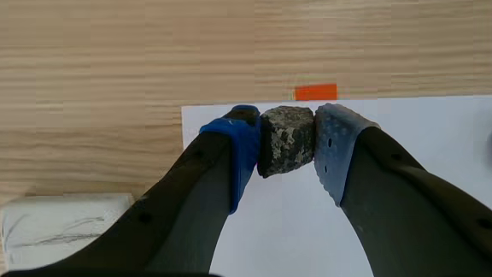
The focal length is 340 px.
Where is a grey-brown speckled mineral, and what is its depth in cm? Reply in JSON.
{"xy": [286, 140], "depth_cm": 13.8}
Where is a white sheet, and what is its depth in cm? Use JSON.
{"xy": [425, 140], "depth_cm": 16.0}
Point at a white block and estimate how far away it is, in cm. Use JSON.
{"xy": [62, 226], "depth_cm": 15.4}
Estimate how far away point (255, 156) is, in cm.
14.1
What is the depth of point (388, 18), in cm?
15.7
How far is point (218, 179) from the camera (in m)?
0.108
